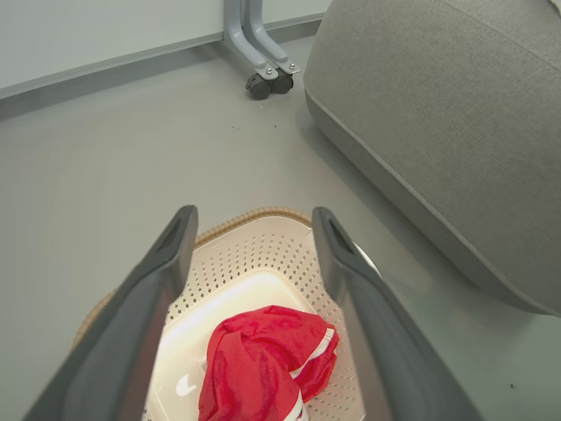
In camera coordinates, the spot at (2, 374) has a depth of 0.324 metres.
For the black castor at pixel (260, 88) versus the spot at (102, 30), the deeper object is the black castor at pixel (260, 88).
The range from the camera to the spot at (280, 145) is 0.627 metres.
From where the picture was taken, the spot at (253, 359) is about 0.340 metres away.
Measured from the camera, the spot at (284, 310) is 0.413 metres away.
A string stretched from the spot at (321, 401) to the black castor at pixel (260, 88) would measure 0.619 metres.
